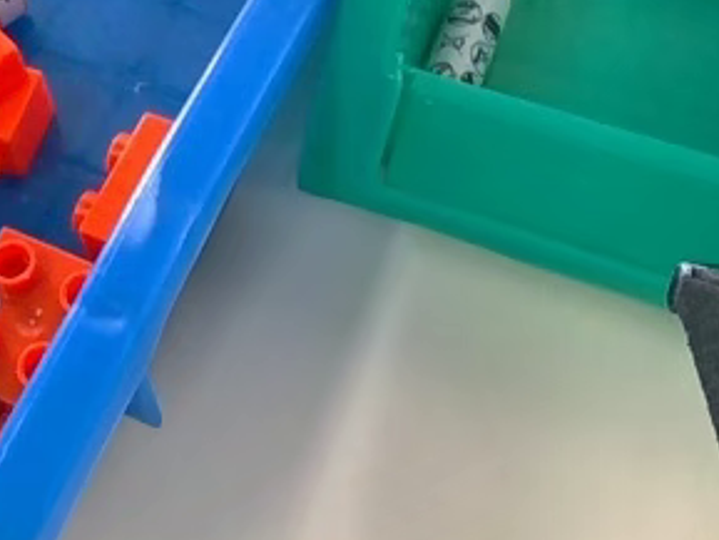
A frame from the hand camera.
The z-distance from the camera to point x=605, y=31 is 26 cm.
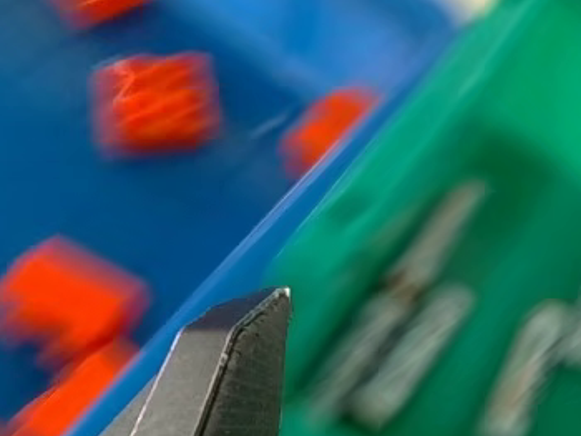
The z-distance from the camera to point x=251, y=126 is 23 cm.
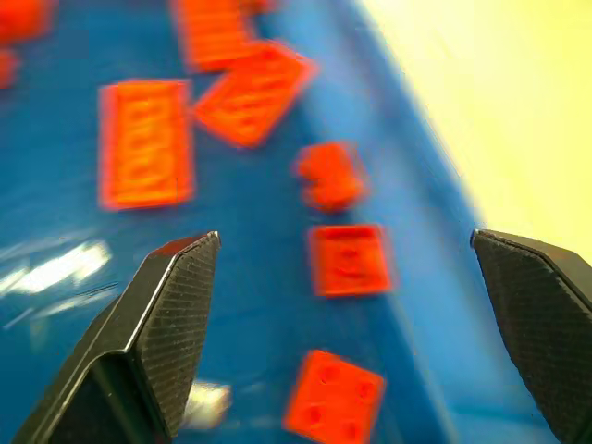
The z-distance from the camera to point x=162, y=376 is 6 cm.
